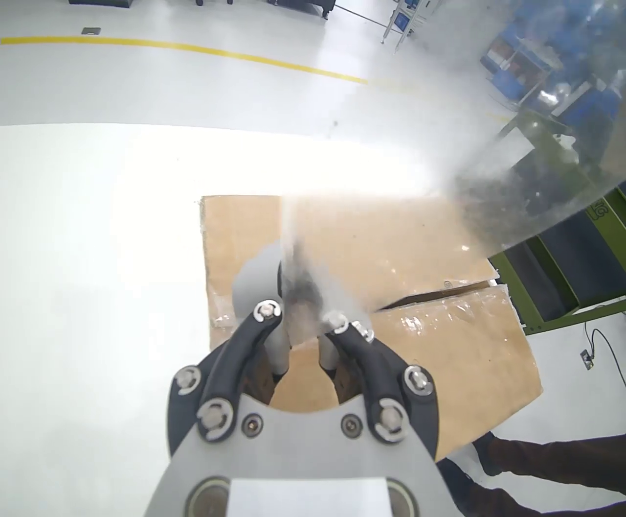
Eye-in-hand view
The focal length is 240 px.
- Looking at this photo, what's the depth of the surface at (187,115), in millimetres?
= 1347
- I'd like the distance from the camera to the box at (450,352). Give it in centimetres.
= 20.6
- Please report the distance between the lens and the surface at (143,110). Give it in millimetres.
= 1261
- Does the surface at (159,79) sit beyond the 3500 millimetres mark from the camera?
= Nope.
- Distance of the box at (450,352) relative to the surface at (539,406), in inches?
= 62.7
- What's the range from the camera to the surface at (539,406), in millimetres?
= 1119
